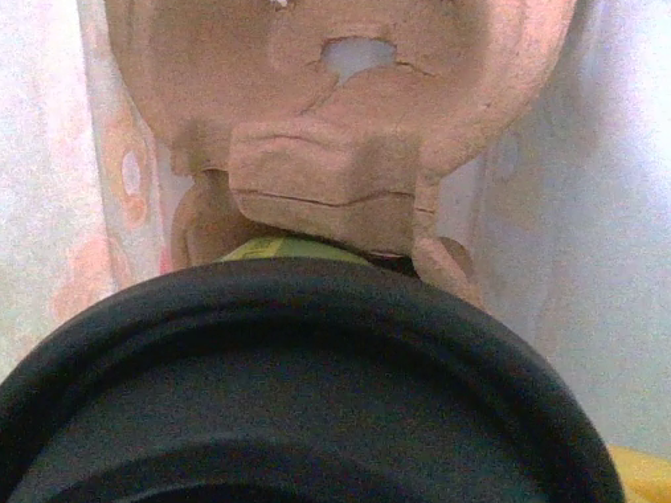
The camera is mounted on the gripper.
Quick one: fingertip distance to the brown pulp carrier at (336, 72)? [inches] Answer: 4.2 inches
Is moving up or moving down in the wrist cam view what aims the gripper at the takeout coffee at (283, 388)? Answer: Up
